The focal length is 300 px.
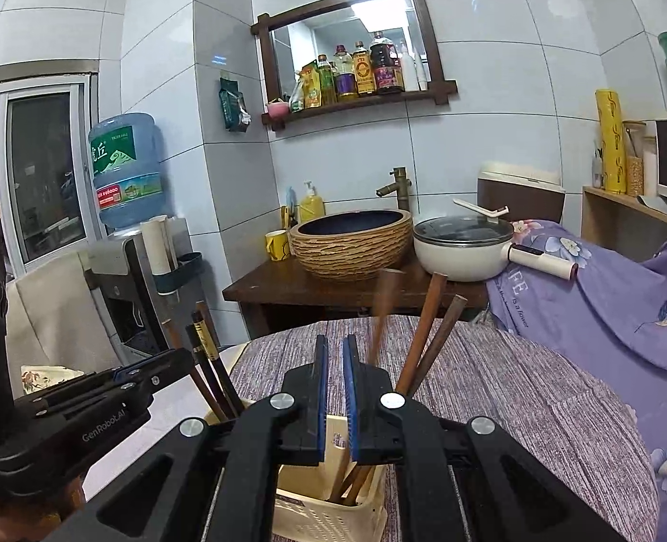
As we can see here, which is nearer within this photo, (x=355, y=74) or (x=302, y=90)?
(x=355, y=74)

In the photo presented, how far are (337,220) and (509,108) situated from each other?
2.589 feet

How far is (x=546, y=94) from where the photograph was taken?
0.73 meters

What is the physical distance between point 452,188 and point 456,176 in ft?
0.16

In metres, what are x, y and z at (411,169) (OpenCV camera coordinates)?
(0.291, -0.377, 1.028)

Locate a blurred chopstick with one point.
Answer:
(382, 307)

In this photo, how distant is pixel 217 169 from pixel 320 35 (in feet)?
2.33

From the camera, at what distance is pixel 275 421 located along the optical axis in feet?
0.23

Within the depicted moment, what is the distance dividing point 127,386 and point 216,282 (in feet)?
3.17

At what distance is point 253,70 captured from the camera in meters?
1.02

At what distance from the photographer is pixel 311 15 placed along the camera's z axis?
87.0cm

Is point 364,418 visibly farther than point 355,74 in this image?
No

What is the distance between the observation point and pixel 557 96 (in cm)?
71.1

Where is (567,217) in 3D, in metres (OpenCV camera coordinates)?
(0.911, -0.203, 0.866)

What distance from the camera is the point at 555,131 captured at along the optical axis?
76.8 cm

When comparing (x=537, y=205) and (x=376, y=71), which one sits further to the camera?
(x=376, y=71)

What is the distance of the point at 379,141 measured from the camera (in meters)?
1.03

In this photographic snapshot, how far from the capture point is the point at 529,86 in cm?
74.3
